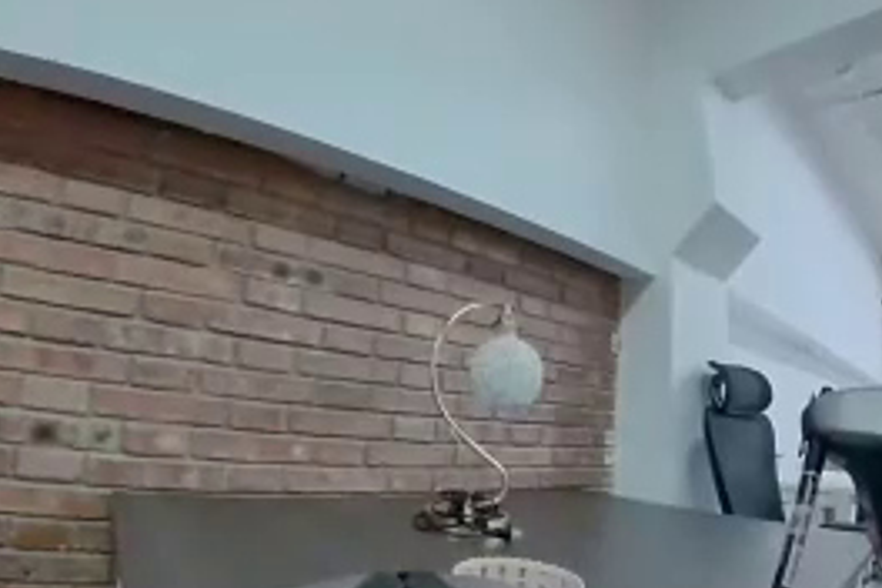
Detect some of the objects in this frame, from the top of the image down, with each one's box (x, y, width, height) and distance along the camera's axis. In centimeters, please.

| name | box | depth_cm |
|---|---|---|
| white shade table lamp | [418, 301, 127, 240] | 85.6 |
| black office chair | [705, 364, 80, 157] | 134.0 |

